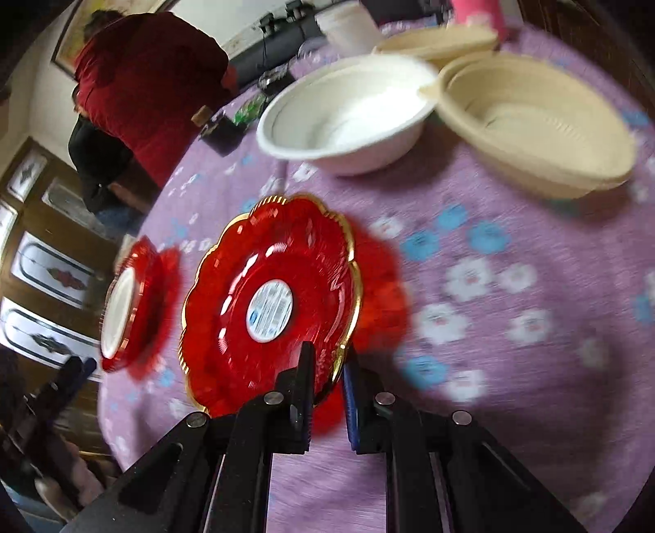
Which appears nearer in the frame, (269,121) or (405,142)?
(405,142)

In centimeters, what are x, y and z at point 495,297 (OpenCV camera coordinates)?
(8.8, 0.8, 10.6)

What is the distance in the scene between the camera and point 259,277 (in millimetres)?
187

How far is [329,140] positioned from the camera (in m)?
0.211

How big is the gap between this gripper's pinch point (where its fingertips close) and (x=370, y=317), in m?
0.032

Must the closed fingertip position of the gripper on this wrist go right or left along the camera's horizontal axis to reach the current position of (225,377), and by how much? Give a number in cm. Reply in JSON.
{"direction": "left", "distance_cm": 7.3}

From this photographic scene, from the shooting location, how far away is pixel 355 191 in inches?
7.12

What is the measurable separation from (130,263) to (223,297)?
220mm

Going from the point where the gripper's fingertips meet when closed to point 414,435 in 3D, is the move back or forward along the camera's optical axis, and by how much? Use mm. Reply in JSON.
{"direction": "back", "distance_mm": 69}

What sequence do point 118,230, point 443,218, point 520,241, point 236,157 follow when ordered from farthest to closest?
point 118,230
point 236,157
point 443,218
point 520,241

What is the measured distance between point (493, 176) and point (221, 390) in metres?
0.239

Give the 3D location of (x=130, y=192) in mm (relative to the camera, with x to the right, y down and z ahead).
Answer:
(-1048, -488, 1006)

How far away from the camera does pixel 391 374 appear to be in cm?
12.0

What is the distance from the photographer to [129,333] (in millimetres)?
215

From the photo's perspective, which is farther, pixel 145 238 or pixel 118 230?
pixel 118 230

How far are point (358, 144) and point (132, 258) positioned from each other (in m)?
0.345

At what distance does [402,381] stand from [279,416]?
0.223 ft

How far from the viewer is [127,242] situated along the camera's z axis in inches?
77.68

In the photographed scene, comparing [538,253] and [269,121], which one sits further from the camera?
[269,121]

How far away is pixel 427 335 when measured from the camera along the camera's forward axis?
0.390 feet

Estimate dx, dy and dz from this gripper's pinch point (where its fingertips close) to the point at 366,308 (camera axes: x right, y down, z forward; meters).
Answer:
(0.023, -0.021, 0.013)

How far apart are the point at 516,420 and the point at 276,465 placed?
0.139 meters

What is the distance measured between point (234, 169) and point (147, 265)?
0.170m

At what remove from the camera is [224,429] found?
6.9 centimetres

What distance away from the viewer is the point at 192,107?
1.833 feet

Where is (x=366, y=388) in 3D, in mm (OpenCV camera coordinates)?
(16, 39, 86)

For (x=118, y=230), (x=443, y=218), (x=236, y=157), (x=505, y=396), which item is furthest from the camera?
(x=118, y=230)
